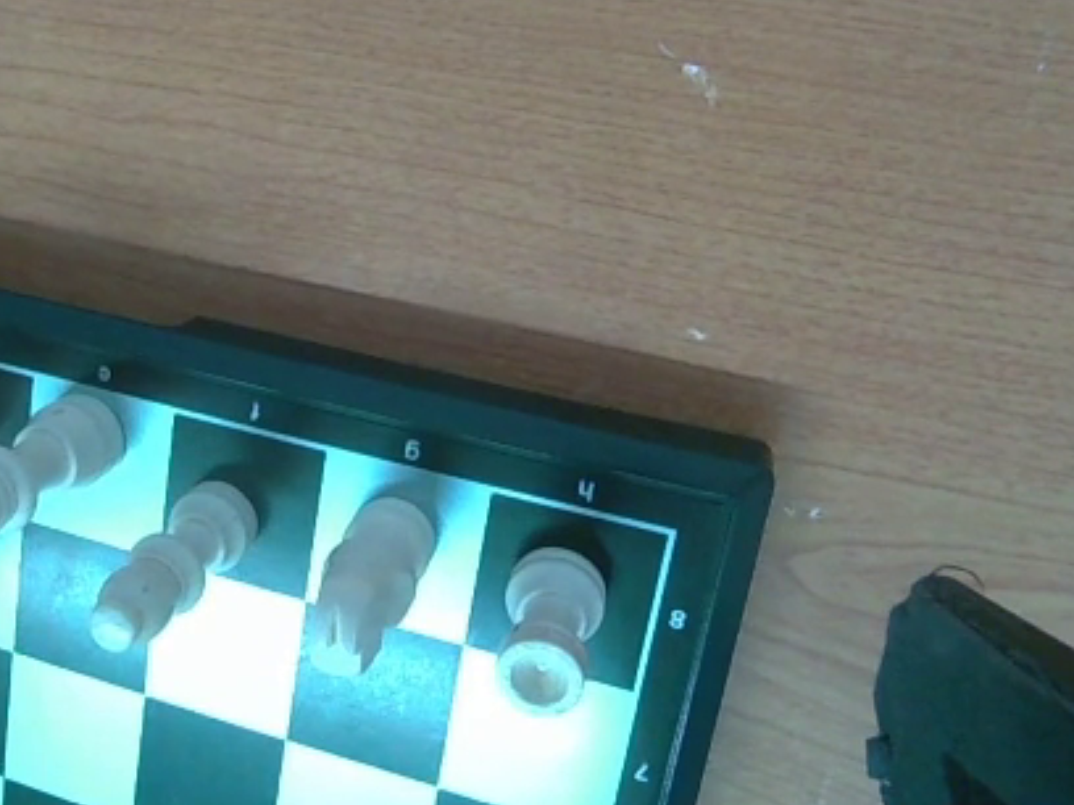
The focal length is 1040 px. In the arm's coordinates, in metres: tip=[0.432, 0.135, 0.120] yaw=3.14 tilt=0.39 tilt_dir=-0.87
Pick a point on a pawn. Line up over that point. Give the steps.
Pawn: at (211, 524)
Spot straight below the gripper: (545, 351)
Gap right in the picture ≈ -0.057 m
Gap up in the picture ≈ -0.030 m
Picture right, in the arm's axes = (cos(yaw), sin(yaw)) = (cos(3.14), sin(3.14)) = (-1.000, 0.002)
Picture up, in the arm's axes = (-sin(yaw), cos(yaw)) = (-0.002, -1.000)
Move = gap right × picture right + gap up × picture up = -0.057 × (-1.000, 0.002) + (-0.030) × (-0.002, -1.000) = (0.057, 0.030) m
Goal = tip + move = (0.432, 0.135) + (0.057, 0.030) = (0.489, 0.165) m
Distance to move = √(0.057² + 0.030²) = 0.064 m
Lined up already (within 0.02 m)? 0.064 ≥ 0.02, so no
